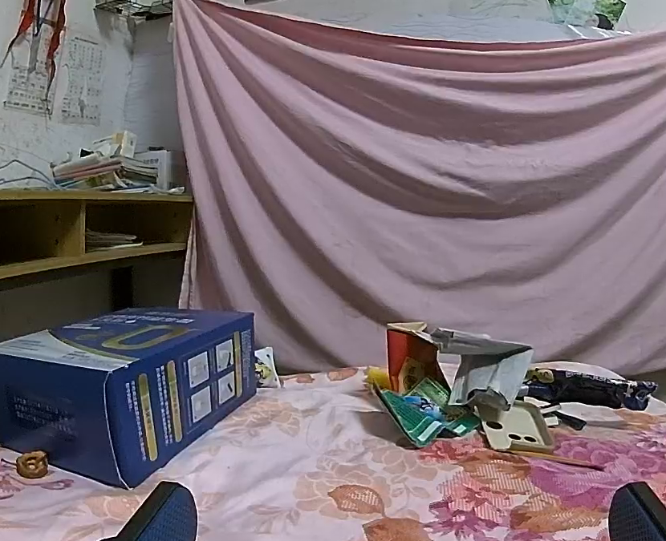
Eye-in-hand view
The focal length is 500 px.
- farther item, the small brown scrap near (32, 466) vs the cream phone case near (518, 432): The cream phone case
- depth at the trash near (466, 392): 35.3 cm
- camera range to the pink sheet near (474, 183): 122.6 cm
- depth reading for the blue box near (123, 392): 25.1 cm
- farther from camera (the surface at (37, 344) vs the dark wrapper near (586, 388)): The dark wrapper near (586, 388)
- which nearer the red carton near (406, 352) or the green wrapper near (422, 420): The green wrapper
